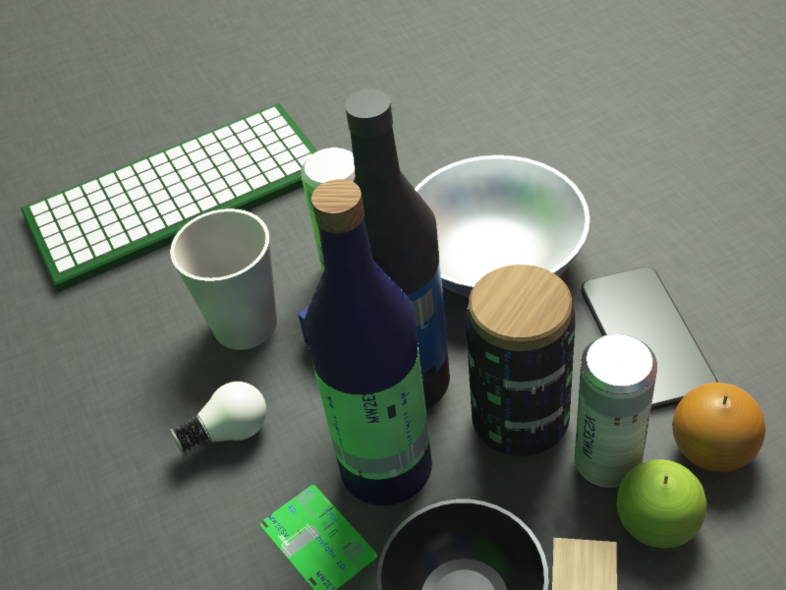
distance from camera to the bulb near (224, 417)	84.0 centimeters
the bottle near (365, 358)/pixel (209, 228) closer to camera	the bottle near (365, 358)
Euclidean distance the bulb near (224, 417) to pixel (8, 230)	39.2 centimeters
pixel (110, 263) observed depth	101.4 centimeters
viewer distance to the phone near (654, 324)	90.2 centimeters
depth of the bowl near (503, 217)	100.7 centimeters
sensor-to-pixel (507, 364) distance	74.2 centimeters
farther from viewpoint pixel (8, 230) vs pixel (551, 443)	pixel (8, 230)
